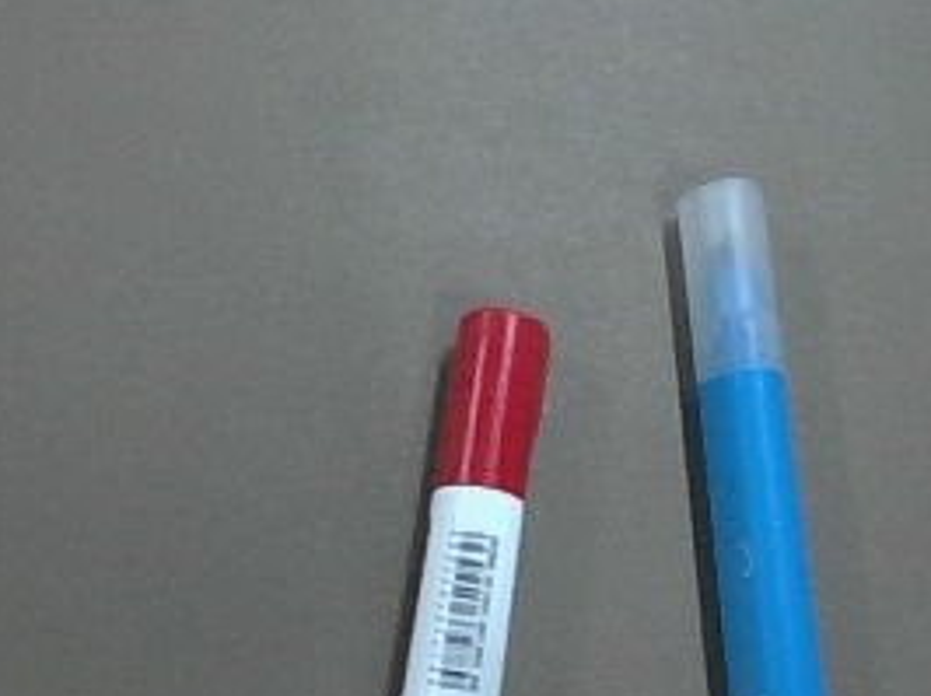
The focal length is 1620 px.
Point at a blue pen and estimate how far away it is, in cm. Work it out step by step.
Pixel: (768, 617)
Edge pixels: (718, 603), (808, 593)
Size in pixels = sqrt((808 - 718)**2 + (603 - 593)**2) = 91 px
Actual size ~ 1.4 cm
Distance from the camera = focal length * actual size / size in pixels = 1620 * 1.4 / 91 = 24.9 cm
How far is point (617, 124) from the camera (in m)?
0.302
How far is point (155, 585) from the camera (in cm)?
25.4
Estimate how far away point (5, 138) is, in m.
0.279
